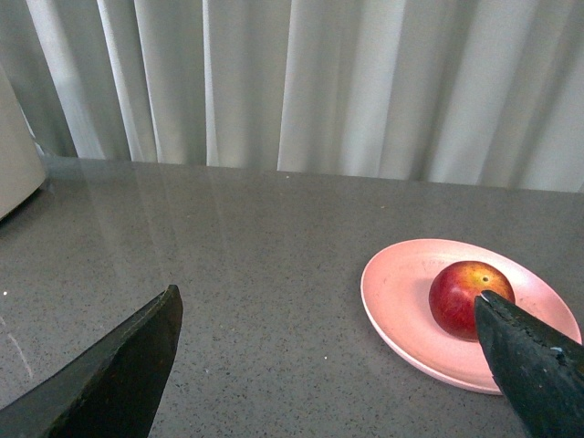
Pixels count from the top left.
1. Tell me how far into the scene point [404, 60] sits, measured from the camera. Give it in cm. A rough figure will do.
The depth is 60 centimeters.
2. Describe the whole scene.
A speckled grey tabletop stretches back to a pale, pleated curtain. On the right, a round red fruit rests on a pink plate, partly hidden by one of the two dark gripper fingers. A pale, curved object is partly visible at the left edge.
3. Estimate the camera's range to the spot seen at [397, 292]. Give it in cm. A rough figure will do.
About 44 centimeters.
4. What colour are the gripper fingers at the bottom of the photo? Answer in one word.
Black
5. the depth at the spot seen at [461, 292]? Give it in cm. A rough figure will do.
It's roughly 36 centimeters from the lens.
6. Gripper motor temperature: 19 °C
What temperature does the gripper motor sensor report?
The gripper motor sensor reports 19 °C.
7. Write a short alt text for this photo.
A round fruit sits on a plate on a table, with a robot gripper reaching in from below.
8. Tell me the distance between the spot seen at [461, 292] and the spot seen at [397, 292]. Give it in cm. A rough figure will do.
It comes to 9 centimeters.
